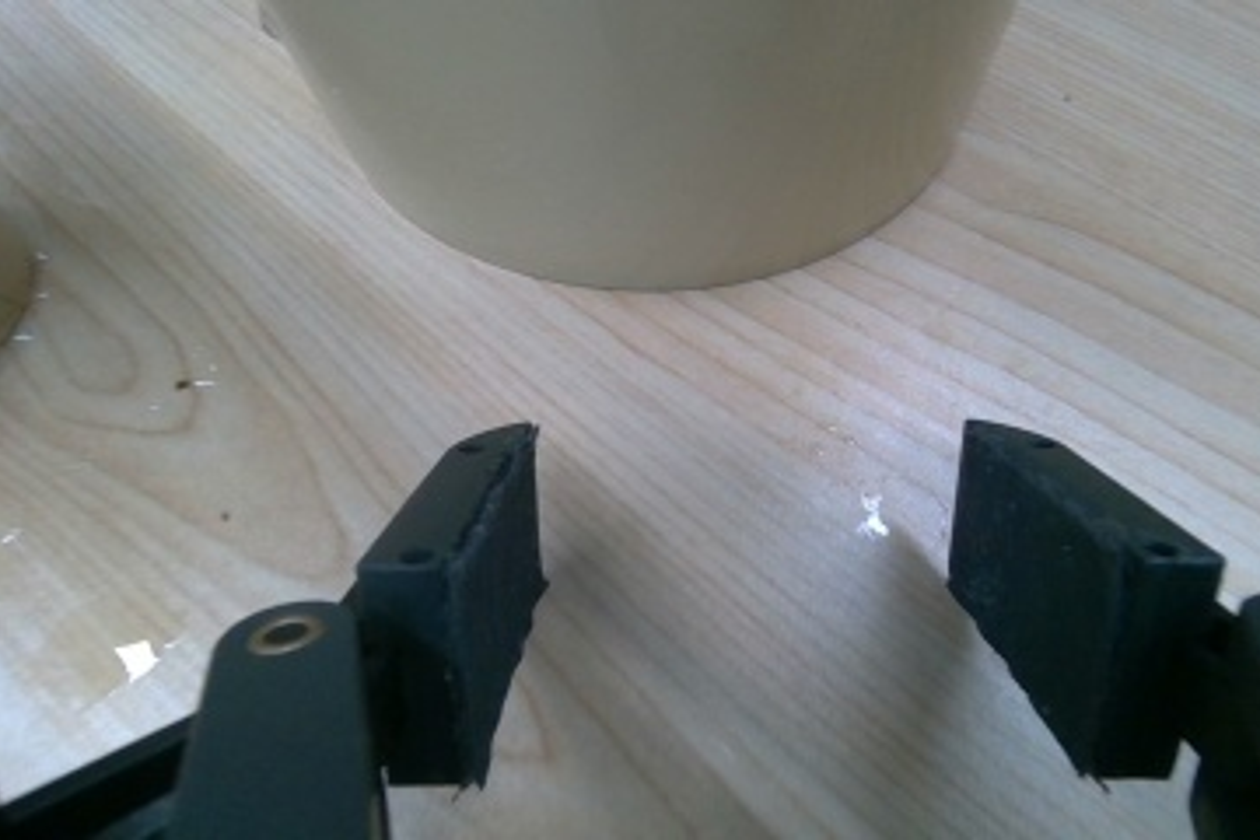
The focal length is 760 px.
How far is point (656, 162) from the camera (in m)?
0.107
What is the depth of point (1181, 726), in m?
0.065
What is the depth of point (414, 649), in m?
0.062
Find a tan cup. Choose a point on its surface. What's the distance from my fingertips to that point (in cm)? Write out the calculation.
Where the fingertips would meet: at (741, 464), depth ≈ 11.2 cm
Tan cup: at (635, 145), depth ≈ 10.4 cm
Forward = object depth − fingertip depth = 10.4 − 11.2 = -0.8 cm
Right of the fingertips ≈ -1.5 cm
Down from the fingertips ≈ -4.4 cm
Total distance = √(forward² + right² + down²) = √((-0.8)² + (-1.5)² + (-4.4)²) = 4.7 cm
